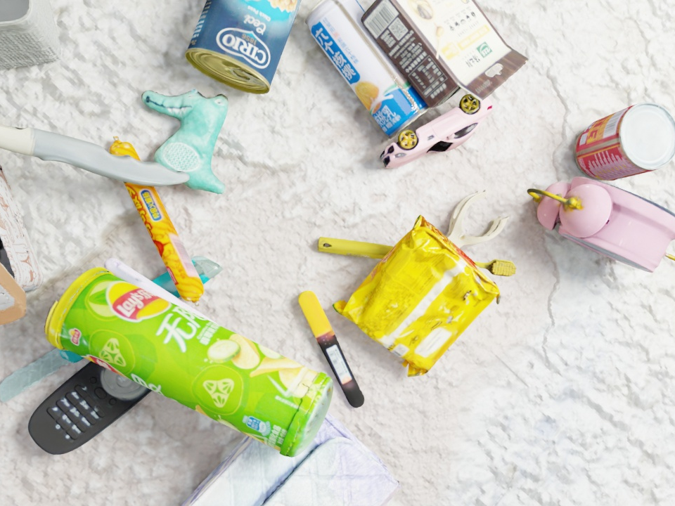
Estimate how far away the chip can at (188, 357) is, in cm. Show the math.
Edge pixels: (63, 293), (325, 417)
True span across the line of sight ≈ 23.2 cm
Apparent span = √((325 - 63)² + (417 - 293)²) = 290 px
Focal length ≈ 650 px
Depth = focal length × true span / apparent span = 650 × 23.2 / 290 = 52.0 cm
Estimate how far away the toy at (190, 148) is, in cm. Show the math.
Edge pixels: (193, 89), (193, 189)
True span across the line of sight ≈ 8.9 cm
Apparent span = 189 - 89 = 100 px
Depth = focal length × true span / apparent span = 650 × 8.9 / 100 = 57.9 cm
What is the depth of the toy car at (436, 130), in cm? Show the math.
Edge pixels: (383, 165), (491, 103)
True span across the line of sight ≈ 12.0 cm
Apparent span = √((491 - 383)² + (165 - 103)²) = 125 px
Depth = focal length × true span / apparent span = 650 × 12.0 / 125 = 62.4 cm
